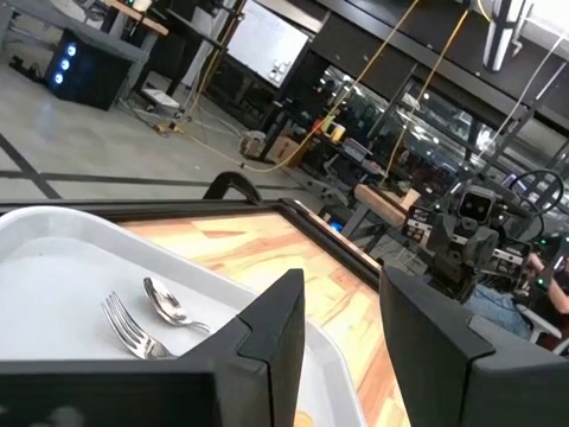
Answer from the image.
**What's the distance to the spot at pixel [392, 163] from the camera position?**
Approx. 480 cm

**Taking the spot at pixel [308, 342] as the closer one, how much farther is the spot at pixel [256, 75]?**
Approx. 466 cm

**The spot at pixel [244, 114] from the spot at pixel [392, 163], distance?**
Approx. 211 cm

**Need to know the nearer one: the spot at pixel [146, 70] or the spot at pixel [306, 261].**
The spot at pixel [306, 261]

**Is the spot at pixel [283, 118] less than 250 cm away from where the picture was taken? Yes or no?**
No

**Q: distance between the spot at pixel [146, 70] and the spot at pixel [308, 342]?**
Approx. 442 cm

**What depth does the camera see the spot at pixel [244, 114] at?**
Approx. 531 cm

